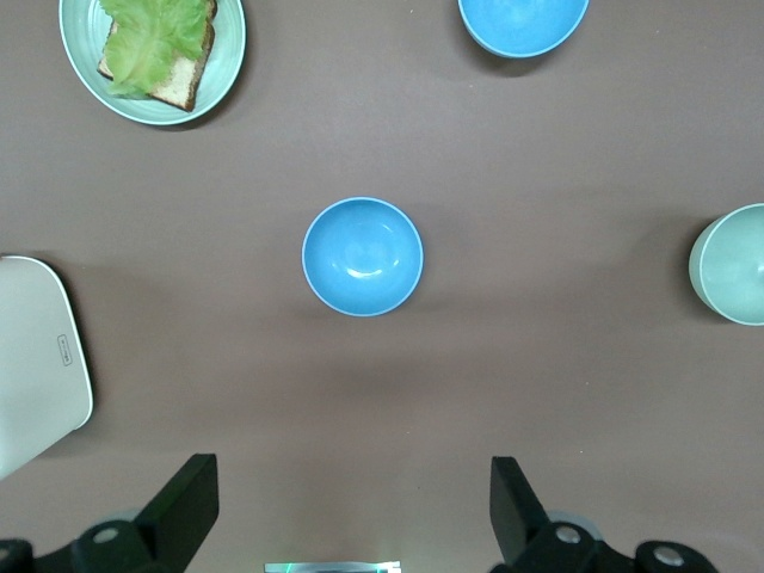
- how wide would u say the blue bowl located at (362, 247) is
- 5 inches
